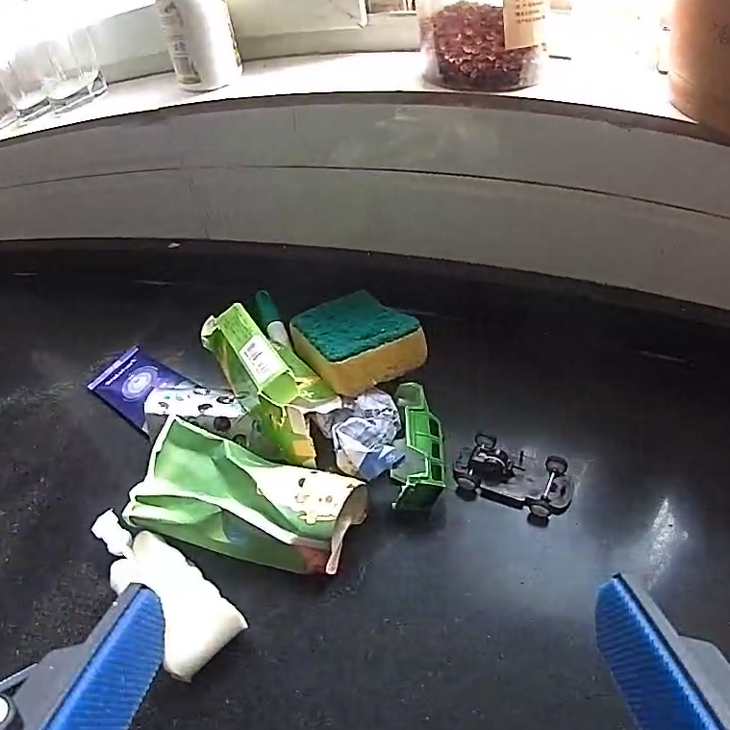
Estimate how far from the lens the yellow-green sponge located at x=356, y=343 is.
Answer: 35.5 cm
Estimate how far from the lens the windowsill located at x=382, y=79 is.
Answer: 34.1 cm
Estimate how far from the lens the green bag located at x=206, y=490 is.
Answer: 32.5 cm
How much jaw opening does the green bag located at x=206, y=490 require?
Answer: 5.8 cm
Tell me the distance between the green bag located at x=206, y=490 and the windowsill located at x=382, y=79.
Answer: 28.5 cm
